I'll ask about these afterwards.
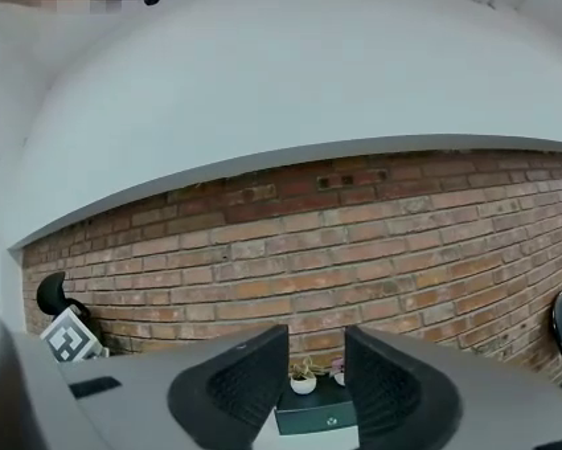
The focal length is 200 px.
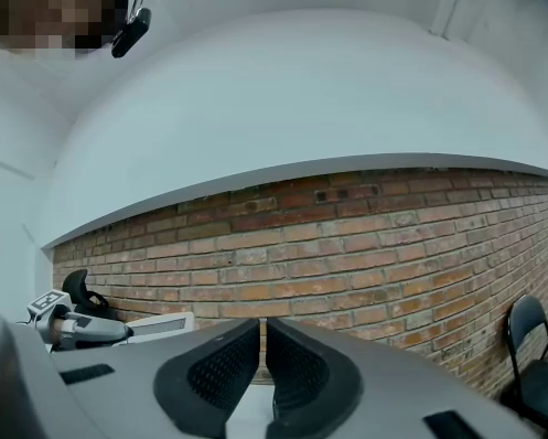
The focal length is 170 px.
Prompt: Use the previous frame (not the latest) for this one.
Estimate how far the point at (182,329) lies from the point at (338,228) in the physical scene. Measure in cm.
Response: About 61.3 cm

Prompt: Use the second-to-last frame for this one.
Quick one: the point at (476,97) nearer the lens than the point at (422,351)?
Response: No

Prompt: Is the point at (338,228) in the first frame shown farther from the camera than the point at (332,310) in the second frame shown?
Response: Yes

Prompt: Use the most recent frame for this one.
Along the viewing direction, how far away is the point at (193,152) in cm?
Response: About 52.7 cm

